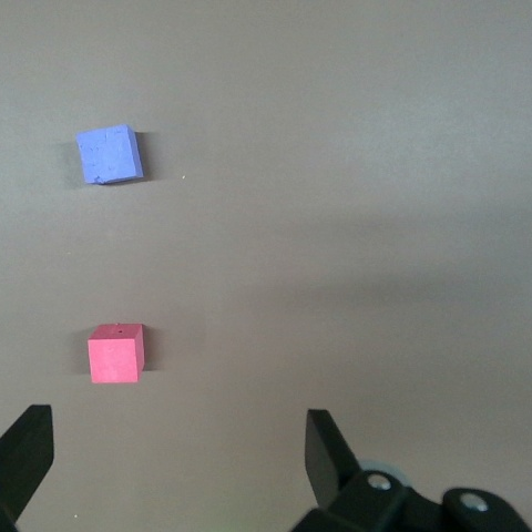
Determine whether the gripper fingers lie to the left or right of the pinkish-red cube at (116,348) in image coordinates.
right

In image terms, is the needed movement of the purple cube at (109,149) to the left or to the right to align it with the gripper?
right

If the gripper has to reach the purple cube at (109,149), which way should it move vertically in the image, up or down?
up

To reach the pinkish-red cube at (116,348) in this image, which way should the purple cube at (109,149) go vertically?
down

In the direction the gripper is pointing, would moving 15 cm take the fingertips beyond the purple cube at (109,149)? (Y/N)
N

